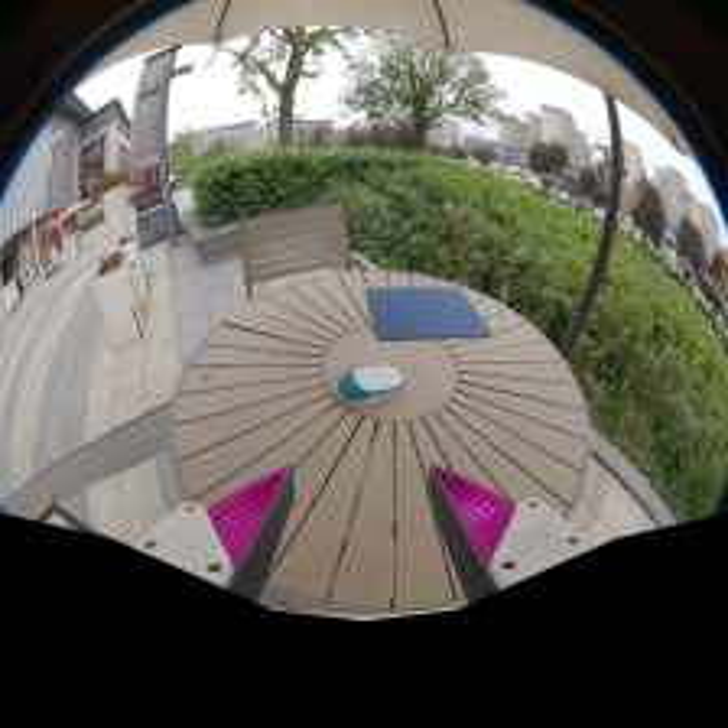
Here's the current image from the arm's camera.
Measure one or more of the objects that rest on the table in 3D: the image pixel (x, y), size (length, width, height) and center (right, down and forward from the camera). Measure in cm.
- white and teal mouse: [365, 385], [9.8, 5.3, 2.8], [1.2, 3.3, 43.9] cm

